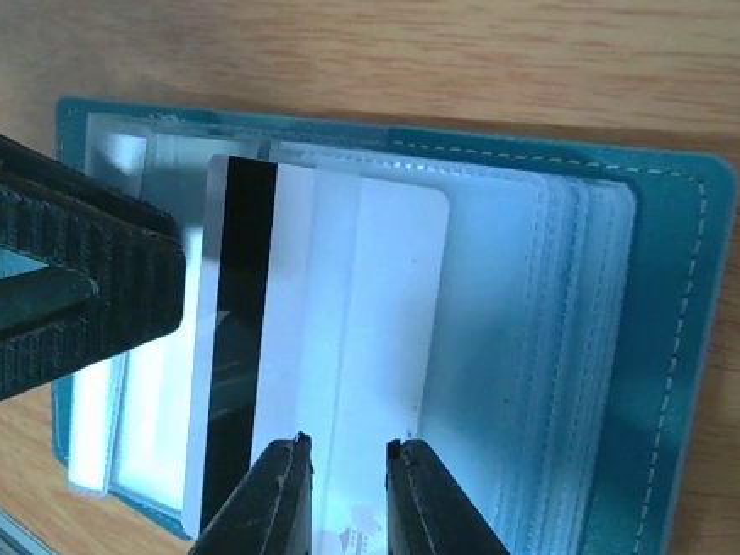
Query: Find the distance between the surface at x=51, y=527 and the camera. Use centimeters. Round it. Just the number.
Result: 21
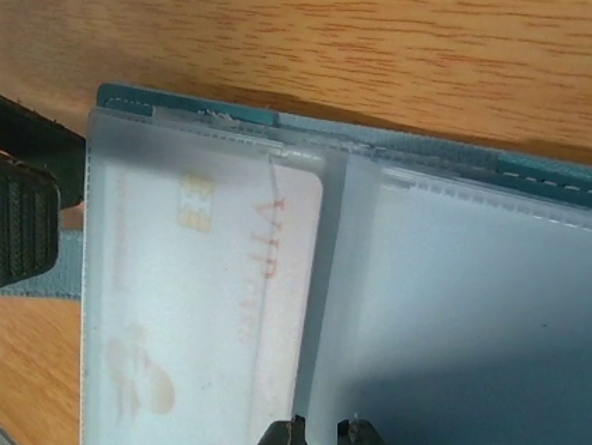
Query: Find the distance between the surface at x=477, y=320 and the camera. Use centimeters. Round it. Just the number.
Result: 8
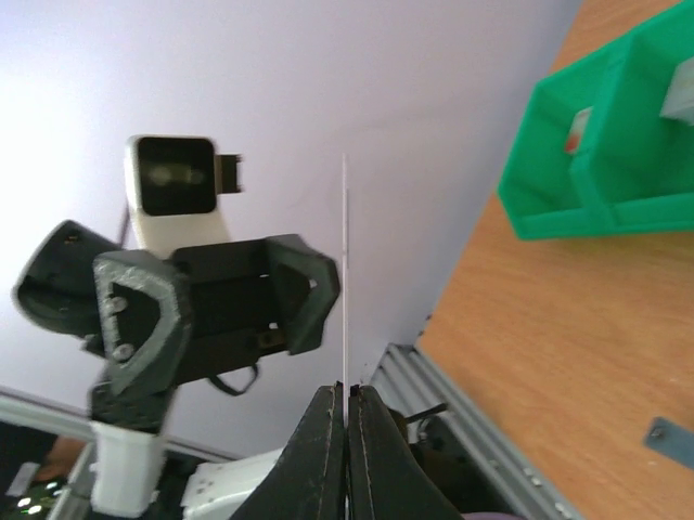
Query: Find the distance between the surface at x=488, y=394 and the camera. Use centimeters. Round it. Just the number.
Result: 48
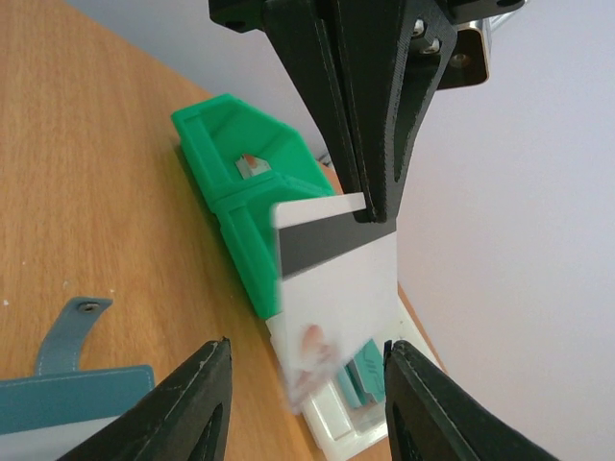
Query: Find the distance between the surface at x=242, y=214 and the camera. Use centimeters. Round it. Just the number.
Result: 35
